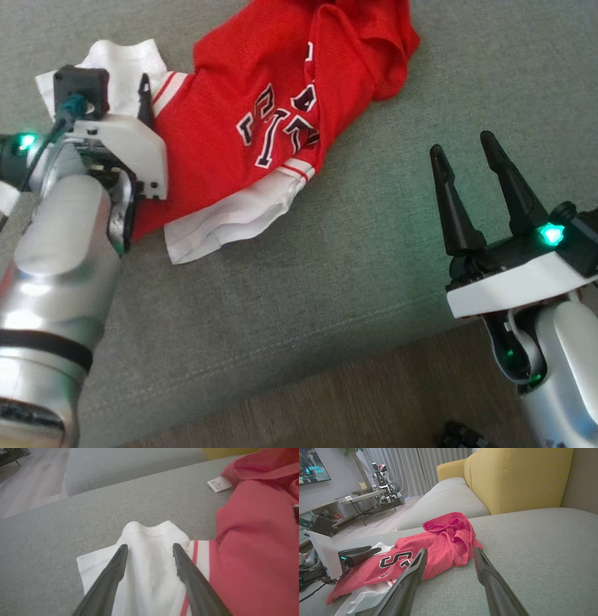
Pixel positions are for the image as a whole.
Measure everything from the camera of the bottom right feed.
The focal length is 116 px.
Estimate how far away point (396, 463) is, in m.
3.20
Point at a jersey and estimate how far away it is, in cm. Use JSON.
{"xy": [441, 546], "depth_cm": 25.8}
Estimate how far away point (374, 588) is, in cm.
19.5
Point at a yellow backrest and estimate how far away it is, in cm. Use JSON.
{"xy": [509, 478], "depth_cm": 47.5}
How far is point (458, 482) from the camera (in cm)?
170.8
